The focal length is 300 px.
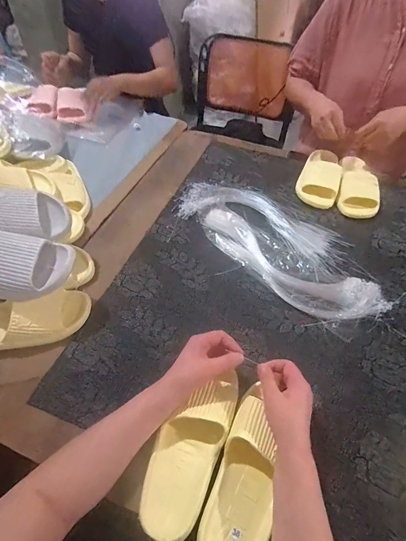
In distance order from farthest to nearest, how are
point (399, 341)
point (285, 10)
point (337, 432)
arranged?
point (285, 10) > point (399, 341) > point (337, 432)

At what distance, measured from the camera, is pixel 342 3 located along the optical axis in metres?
0.811

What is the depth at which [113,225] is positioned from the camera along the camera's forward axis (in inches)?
29.46

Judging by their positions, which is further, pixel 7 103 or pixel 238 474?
pixel 7 103

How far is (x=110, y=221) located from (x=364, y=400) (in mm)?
655

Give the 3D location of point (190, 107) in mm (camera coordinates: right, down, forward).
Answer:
(-95, -1229, 2372)

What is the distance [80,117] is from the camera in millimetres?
1067

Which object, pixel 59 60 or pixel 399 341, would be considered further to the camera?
pixel 59 60

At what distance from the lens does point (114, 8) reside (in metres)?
1.126

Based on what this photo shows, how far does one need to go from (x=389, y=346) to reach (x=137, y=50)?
139.5cm

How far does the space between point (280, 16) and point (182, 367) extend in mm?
2775

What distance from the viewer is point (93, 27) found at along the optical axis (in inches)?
45.20

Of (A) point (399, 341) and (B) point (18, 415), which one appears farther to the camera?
(A) point (399, 341)

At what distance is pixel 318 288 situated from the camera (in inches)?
24.46

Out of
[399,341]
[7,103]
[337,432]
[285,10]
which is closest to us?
[337,432]

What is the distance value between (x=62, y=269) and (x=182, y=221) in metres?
0.322

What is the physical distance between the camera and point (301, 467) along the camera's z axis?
1.204 feet

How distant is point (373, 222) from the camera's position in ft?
2.545

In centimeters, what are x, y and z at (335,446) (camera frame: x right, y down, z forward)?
(20.5, 27.2, 45.2)

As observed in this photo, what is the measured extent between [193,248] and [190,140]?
0.452 meters

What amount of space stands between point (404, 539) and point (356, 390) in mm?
196

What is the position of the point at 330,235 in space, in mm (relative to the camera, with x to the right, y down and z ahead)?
(311, -83, 745)

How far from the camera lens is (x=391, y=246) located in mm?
732
